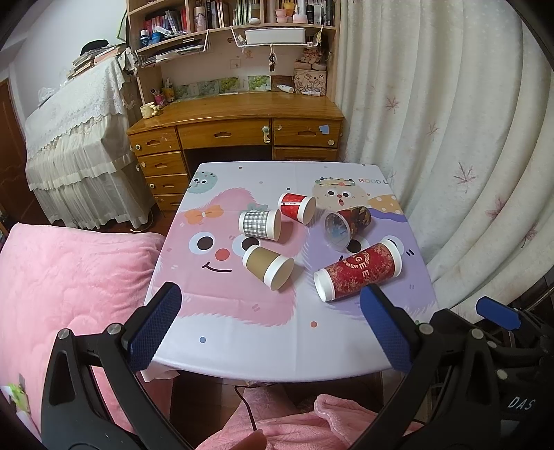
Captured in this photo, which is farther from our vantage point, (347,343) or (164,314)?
(347,343)

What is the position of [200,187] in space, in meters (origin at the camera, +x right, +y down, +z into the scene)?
(-0.231, -0.104, 0.666)

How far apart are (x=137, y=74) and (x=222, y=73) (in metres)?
0.596

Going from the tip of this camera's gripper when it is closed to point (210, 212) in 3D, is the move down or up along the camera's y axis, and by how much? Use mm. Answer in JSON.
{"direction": "up", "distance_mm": 53}

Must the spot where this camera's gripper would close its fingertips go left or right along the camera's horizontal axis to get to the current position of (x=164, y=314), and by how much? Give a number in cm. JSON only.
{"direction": "left", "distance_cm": 5.3}

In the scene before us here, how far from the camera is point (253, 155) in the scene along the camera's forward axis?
1128 mm

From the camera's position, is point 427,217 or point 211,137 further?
point 211,137

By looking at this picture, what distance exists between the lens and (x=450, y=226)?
35.8 cm

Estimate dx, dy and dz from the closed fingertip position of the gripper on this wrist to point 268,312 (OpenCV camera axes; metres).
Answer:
(-0.006, 0.151, 0.263)

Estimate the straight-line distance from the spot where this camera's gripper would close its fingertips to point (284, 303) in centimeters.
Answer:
30.8

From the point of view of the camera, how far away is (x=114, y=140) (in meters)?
0.981

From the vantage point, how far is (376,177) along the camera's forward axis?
26.96 inches

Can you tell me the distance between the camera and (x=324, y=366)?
1.023ft

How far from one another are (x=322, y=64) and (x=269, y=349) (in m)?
1.459

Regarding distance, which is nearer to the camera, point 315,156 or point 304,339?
point 304,339

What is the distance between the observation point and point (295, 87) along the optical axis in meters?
1.210

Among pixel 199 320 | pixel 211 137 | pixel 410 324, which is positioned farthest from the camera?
pixel 211 137

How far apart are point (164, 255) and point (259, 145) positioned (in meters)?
0.773

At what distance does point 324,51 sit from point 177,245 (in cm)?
134.9

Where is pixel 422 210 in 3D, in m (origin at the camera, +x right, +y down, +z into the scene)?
(0.402, -0.021, 0.463)

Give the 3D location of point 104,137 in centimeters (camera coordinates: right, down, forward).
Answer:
(-98.6, -47.7, 89.9)

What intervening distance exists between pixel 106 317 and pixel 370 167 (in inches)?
42.02

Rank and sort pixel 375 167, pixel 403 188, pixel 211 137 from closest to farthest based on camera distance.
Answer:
1. pixel 403 188
2. pixel 375 167
3. pixel 211 137

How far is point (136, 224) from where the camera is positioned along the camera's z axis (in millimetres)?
1318

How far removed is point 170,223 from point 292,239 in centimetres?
120.0

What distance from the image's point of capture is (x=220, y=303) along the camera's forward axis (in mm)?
408

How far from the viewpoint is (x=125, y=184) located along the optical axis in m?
1.134
